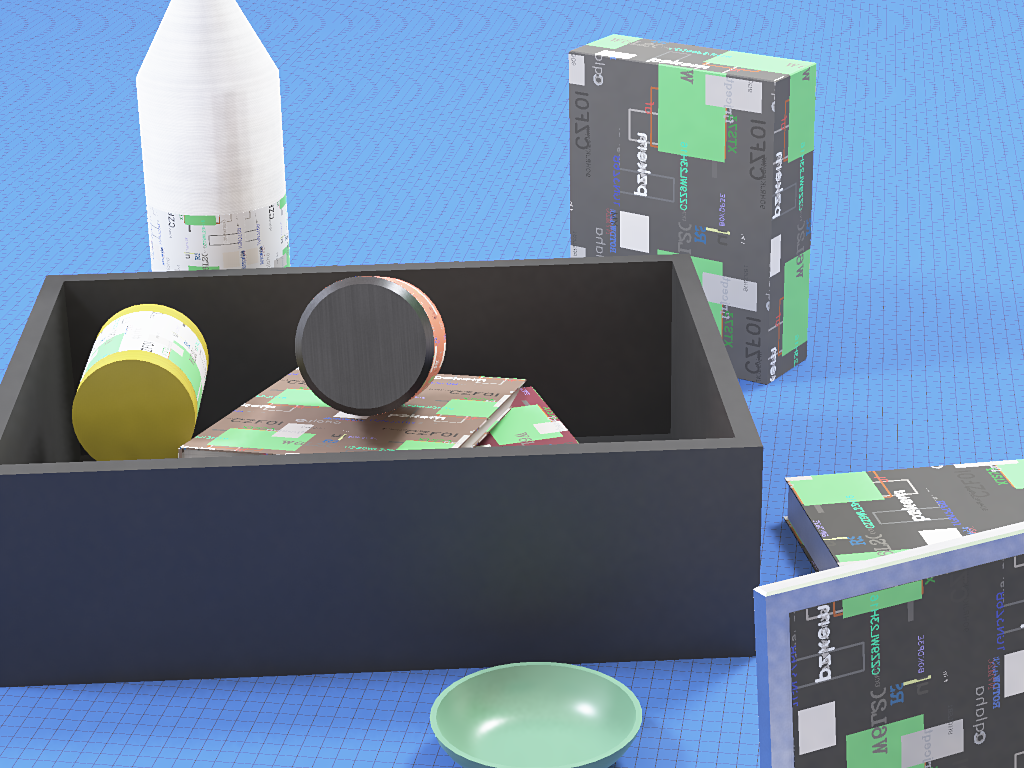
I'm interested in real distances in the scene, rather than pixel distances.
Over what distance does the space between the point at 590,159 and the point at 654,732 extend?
54.5 cm

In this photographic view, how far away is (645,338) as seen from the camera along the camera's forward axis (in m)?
1.416

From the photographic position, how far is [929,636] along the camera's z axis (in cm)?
79.6

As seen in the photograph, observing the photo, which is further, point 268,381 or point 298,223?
point 298,223

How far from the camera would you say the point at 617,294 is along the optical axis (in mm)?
1404

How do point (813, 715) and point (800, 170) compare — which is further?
point (800, 170)

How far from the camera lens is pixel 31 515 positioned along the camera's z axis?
1126 mm

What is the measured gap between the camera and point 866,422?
146.0cm

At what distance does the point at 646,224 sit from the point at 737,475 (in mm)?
428

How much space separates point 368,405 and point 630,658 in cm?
19.1

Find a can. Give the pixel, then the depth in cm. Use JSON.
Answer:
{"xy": [369, 344], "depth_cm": 118.5}

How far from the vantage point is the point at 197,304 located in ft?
4.568

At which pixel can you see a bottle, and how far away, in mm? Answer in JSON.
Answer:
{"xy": [141, 385], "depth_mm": 1196}

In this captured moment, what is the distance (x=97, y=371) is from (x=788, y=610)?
53.4cm

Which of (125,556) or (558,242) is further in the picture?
(558,242)

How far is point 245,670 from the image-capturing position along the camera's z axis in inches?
45.86

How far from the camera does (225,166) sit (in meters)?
1.375

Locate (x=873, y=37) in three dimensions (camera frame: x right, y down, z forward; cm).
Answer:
(39.0, -37.4, 242.9)

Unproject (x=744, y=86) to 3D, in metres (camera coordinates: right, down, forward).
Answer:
(0.150, -0.192, 1.456)
